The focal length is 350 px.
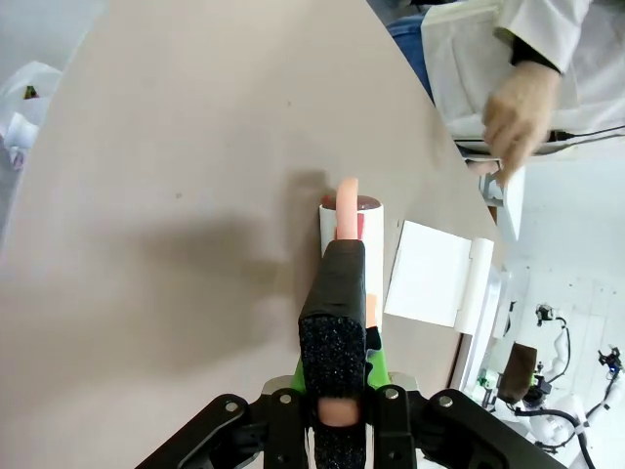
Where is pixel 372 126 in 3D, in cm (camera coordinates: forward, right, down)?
(30.2, 5.3, -10.1)

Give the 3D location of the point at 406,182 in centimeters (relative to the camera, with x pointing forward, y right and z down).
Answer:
(37.2, 10.2, -6.2)

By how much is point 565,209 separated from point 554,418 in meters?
3.125

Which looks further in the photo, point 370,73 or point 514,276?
point 514,276

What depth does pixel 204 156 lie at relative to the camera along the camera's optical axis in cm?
17.6

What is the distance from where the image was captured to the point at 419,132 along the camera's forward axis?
0.387 meters

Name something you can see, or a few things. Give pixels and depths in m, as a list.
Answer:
- stand (431,275): 0.370 m

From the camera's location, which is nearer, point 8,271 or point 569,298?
point 8,271

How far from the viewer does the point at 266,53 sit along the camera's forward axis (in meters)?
0.196

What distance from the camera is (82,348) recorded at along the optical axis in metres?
0.133

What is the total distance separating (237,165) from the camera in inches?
7.66

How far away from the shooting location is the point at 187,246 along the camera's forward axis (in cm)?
17.5

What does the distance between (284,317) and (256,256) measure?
5.4 cm

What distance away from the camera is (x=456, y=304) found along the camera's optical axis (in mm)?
368

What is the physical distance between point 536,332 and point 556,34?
3.790 metres

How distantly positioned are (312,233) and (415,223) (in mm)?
192

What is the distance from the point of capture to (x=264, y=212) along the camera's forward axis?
21.5 cm

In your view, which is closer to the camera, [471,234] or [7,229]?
[7,229]
